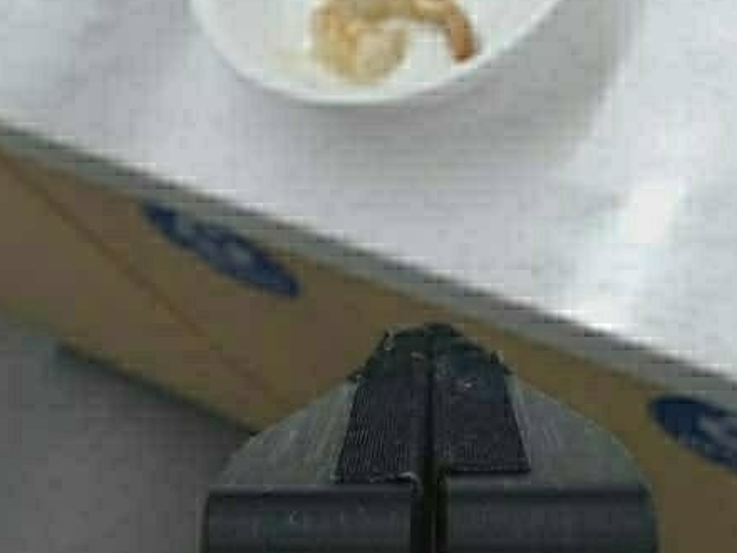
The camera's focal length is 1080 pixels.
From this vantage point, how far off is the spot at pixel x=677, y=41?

14.6 inches.

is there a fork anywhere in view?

no, no fork here

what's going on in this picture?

a dark gripper points toward a white dish holding a curled, pale orange-brown piece of food, on a white surface with a brown cardboard-like side marked with blue ovals.

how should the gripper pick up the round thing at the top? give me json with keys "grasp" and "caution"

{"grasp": "pinch the rim with one finger inside and one outside", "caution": "keep it level so the food doesn't slide out"}

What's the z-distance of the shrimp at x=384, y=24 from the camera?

15.9 inches.

